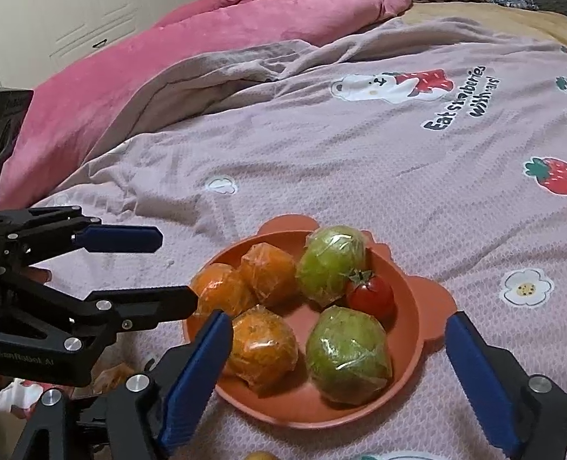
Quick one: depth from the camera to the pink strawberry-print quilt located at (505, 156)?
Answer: Its depth is about 25.6 cm.
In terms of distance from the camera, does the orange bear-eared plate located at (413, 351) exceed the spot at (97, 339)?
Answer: yes
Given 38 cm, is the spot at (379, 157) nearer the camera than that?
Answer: yes
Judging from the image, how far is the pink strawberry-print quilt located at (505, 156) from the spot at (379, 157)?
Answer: 12.4 cm
